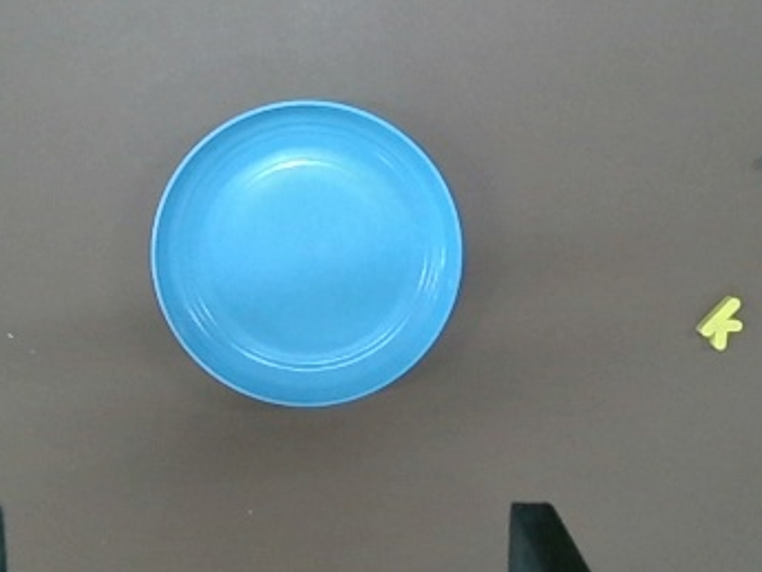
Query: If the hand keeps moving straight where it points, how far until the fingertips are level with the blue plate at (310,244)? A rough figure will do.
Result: 398 mm
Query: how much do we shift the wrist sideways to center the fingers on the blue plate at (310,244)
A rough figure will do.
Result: 7 mm to the right
